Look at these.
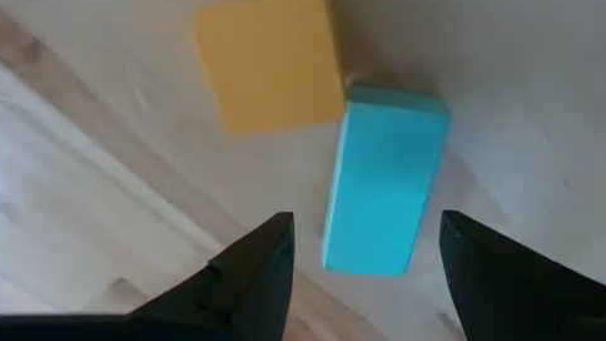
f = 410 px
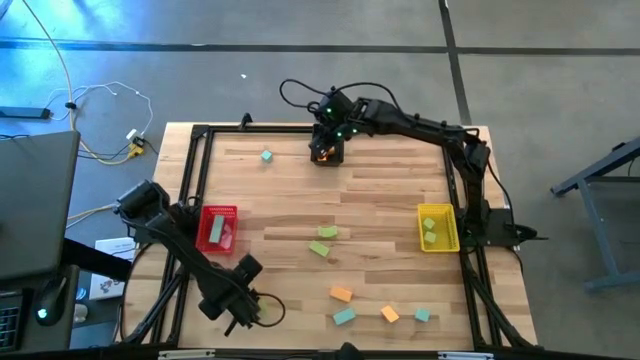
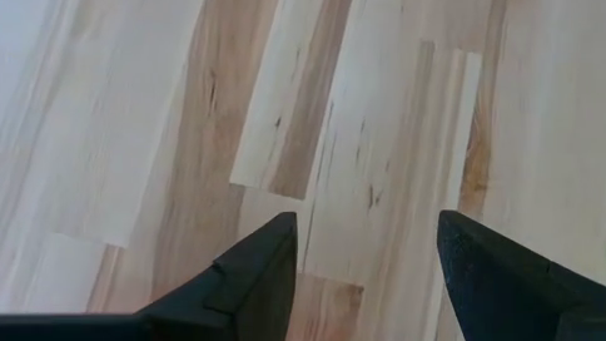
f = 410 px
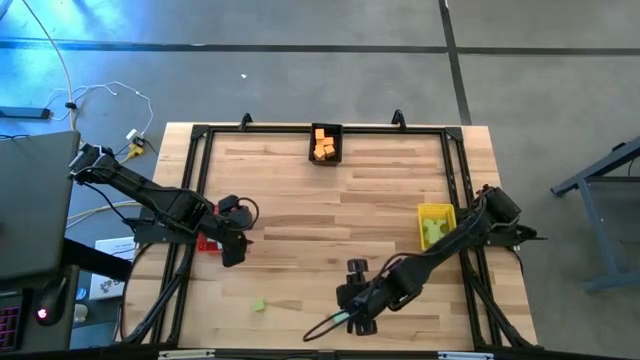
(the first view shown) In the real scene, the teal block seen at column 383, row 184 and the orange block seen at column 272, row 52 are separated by 2.1 inches, point to point.
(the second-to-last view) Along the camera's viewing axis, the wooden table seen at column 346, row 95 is 9.5 inches out.
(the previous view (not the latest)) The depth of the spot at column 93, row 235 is 9.1 inches.
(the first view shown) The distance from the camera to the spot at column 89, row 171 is 5.8 inches.
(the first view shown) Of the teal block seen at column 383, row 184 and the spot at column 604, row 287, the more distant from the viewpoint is the teal block seen at column 383, row 184.
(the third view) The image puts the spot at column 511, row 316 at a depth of 2.7 inches.
